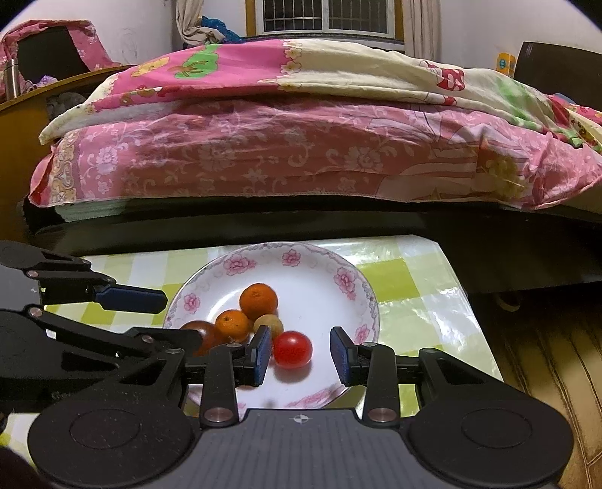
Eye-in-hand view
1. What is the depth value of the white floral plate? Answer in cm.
The distance between the camera and the white floral plate comes out to 26.3 cm.
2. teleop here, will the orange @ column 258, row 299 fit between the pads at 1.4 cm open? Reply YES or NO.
NO.
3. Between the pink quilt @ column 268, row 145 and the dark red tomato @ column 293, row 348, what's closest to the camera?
The nearer to the camera, of the pink quilt @ column 268, row 145 and the dark red tomato @ column 293, row 348, is the dark red tomato.
